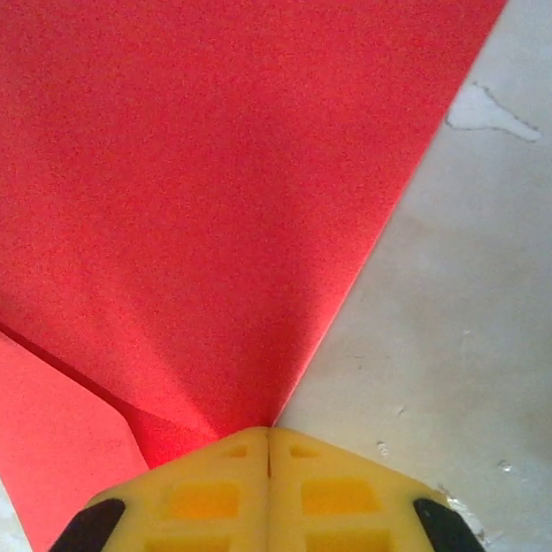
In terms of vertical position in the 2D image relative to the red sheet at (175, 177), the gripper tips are further down.
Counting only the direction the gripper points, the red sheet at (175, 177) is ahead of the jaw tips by 0.021 meters.
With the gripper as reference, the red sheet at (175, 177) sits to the left.
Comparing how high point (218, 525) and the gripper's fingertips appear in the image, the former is lower.
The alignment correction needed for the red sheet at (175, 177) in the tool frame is 0.018 meters left and 0.052 meters up.
